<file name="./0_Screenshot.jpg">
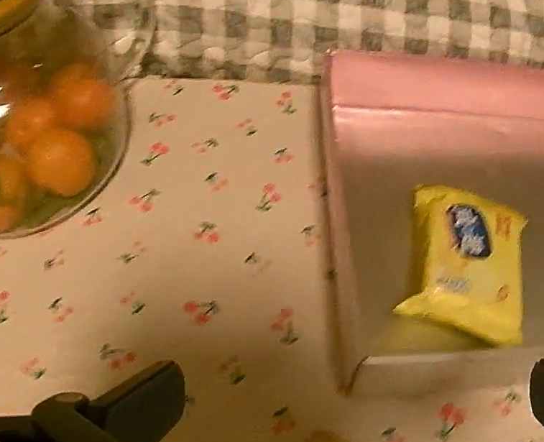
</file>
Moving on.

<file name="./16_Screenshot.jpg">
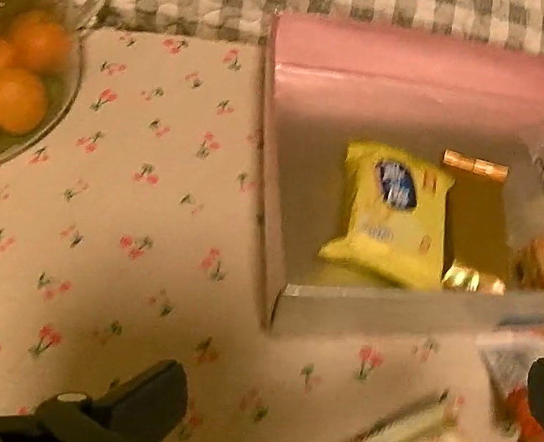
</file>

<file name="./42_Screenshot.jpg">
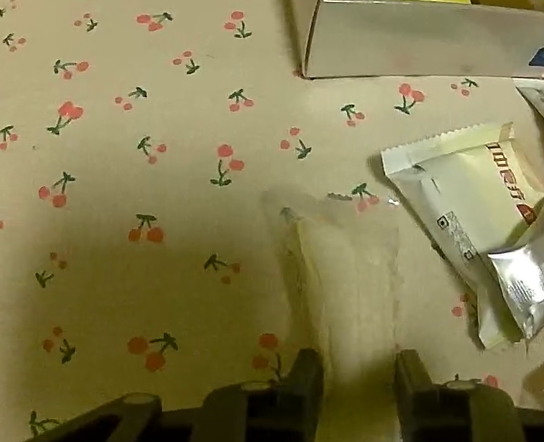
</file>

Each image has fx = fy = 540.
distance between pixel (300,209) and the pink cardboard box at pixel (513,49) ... 12.7 cm
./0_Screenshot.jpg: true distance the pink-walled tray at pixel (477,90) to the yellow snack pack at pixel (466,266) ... 14.7 cm
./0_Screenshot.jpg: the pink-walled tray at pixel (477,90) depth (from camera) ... 32.9 cm
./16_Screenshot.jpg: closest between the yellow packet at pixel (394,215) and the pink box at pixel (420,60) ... the yellow packet
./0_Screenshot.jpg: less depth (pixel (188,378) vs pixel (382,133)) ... pixel (188,378)
